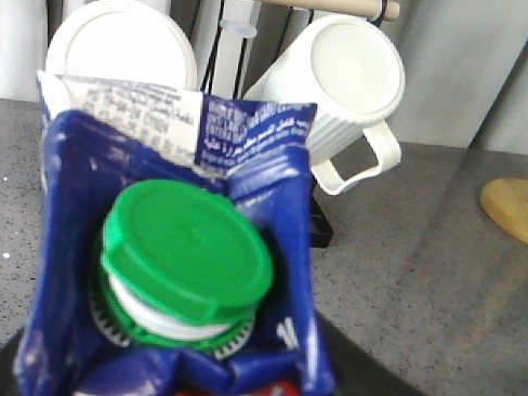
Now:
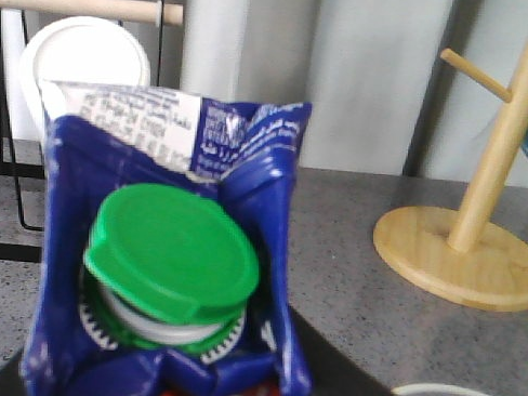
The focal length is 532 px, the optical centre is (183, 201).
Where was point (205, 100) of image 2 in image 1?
moved
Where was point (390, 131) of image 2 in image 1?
[469, 109]
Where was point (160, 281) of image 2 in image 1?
moved
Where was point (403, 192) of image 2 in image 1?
[478, 163]
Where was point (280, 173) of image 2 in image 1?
moved
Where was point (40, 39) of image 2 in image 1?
[312, 36]
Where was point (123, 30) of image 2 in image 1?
[376, 28]
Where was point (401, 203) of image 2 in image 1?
[484, 175]
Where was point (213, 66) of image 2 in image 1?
hidden
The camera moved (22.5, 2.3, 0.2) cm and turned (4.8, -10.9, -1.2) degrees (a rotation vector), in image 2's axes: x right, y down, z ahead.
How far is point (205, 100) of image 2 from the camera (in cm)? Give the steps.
In image 1: it moved, so can't triangulate
Estimated depth ≈ 12.6 cm
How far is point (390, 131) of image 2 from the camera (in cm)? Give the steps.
In image 1: (469, 109)
Lens distortion: small
Corrected for the turn = (469, 109) rotated by (-4.8, 10.9, 1.2) degrees = (614, 153)
Shift in x = 614 − 390 = 224 px
Pixels from centre = 614 − 183 = 431 px
Depth = (focal length × move right − pixels from centre × move ahead) / shift = (532 × 22.5 − 431 × 0.2) / 224 = (11970 − 86.2) / 224 = 11883.8 / 224 = 53.1 cm
